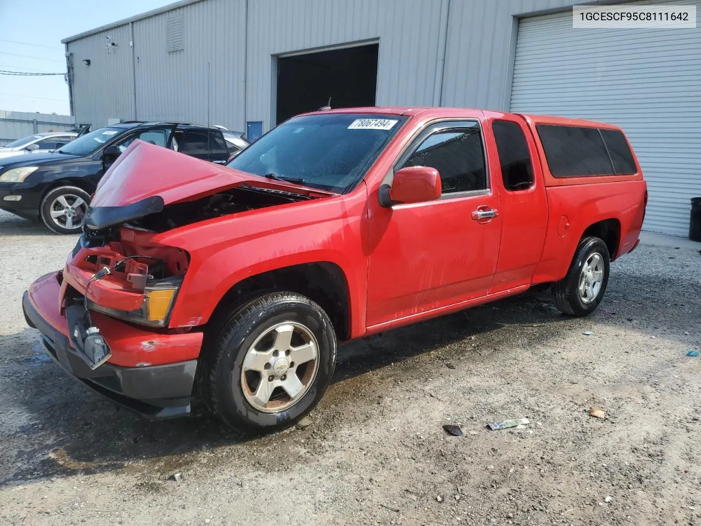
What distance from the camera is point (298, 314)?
9.43ft

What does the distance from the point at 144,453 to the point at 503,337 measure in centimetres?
309

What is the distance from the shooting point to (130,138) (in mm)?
8383

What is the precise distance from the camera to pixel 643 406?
11.4 ft

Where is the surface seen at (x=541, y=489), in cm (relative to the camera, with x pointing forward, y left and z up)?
(257, -93, -110)

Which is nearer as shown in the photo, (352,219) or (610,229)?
(352,219)

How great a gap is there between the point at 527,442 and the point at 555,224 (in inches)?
81.2

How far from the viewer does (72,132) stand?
1884 cm

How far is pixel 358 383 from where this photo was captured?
3.65 metres

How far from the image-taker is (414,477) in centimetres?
262

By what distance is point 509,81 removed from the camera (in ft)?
38.4

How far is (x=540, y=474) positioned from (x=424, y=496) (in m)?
0.64

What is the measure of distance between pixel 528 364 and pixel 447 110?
79.1 inches

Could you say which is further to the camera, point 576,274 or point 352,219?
point 576,274

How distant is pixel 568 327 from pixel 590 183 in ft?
4.42

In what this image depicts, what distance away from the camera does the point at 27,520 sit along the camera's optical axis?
2.23 meters

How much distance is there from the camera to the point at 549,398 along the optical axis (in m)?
3.53

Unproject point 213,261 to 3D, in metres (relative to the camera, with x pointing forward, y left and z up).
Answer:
(2.56, 0.66, 0.01)

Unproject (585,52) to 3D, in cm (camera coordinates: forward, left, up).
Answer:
(1078, -480, 428)

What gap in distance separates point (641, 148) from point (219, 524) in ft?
35.7

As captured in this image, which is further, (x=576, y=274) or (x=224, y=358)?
(x=576, y=274)

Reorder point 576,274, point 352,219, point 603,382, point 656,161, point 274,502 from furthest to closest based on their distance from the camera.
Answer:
point 656,161 → point 576,274 → point 603,382 → point 352,219 → point 274,502

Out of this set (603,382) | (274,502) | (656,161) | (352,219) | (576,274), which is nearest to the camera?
(274,502)
